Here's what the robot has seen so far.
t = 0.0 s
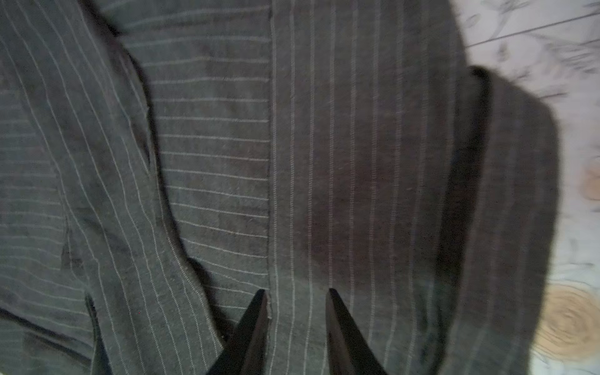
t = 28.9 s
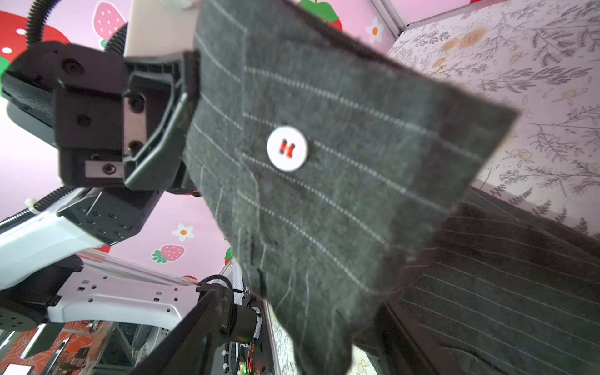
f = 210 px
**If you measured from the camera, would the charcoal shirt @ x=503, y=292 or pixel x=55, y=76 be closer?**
It looks like pixel x=55, y=76 is nearer.

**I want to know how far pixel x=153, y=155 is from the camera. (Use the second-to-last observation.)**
15.3 cm from the camera.

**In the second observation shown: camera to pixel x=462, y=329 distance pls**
Estimated at 20.7 cm.

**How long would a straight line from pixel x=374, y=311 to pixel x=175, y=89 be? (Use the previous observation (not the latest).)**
Around 18.8 cm.

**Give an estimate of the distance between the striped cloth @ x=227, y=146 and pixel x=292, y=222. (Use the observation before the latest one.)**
6.4 cm or so.

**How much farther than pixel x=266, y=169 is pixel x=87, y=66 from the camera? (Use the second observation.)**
Roughly 4.4 cm.

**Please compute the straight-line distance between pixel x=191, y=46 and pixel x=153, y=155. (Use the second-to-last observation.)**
7.6 cm

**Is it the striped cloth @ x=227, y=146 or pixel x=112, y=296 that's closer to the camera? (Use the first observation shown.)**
It looks like the striped cloth @ x=227, y=146 is nearer.

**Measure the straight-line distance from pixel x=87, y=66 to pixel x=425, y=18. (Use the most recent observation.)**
~70.3 cm

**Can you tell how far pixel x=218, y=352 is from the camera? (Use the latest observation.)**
About 8.0 cm.

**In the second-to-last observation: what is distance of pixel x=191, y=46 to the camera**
Maybe 14.0 cm.

